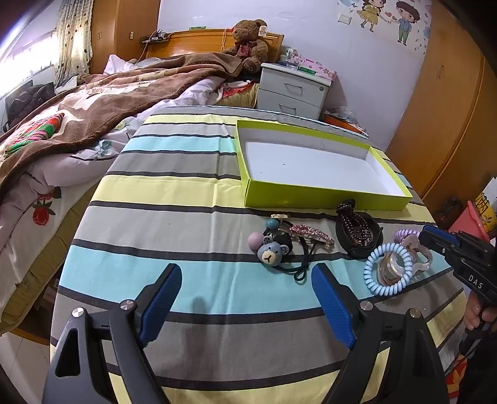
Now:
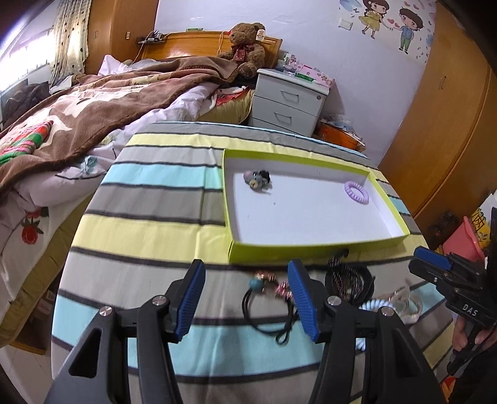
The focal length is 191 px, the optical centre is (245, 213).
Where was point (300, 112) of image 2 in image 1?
[304, 104]
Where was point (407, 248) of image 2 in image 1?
[411, 214]
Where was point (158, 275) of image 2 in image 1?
[178, 218]
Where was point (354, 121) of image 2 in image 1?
[357, 113]
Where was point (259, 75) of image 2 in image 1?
[263, 68]
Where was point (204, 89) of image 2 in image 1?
[211, 82]
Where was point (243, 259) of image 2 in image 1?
[258, 203]
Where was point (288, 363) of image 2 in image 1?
[307, 303]
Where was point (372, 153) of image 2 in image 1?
[376, 144]
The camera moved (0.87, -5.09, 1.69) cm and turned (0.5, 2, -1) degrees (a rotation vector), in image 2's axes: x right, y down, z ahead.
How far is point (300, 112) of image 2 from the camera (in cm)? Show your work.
Match in image 1: (304, 104)
Lens distortion: too large to triangulate
Depth by eye ~ 90.2 cm
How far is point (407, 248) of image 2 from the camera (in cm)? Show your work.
Match in image 1: (411, 214)
Lens distortion: too large to triangulate
Depth by eye ~ 23.7 cm
